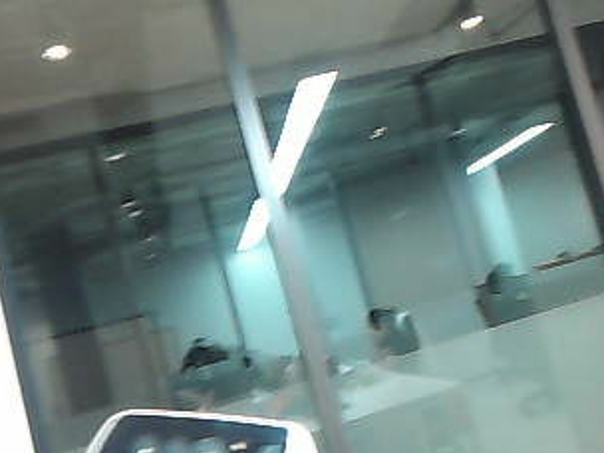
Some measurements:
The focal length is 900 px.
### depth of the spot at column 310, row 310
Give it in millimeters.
2843

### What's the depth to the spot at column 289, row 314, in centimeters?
286.9

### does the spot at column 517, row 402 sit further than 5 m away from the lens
No.

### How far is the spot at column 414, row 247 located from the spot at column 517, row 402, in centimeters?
65.8

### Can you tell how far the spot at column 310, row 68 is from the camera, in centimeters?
345.3

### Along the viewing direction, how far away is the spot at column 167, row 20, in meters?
3.089

